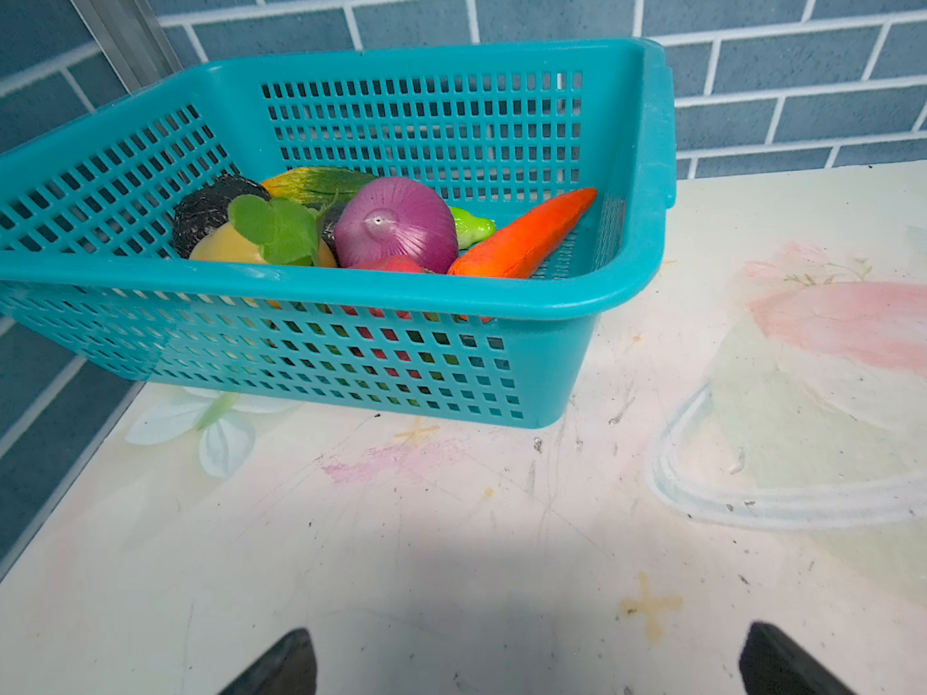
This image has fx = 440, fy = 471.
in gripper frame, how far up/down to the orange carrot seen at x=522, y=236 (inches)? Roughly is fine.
2 inches up

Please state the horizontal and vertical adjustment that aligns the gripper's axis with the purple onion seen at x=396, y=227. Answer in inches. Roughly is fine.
3 inches to the left; 2 inches up

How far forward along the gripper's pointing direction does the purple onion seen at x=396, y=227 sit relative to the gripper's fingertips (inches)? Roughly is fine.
around 8 inches

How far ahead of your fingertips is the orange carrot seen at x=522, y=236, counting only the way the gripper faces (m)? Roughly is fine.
around 0.23 meters

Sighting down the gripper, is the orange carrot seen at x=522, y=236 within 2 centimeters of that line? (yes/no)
no

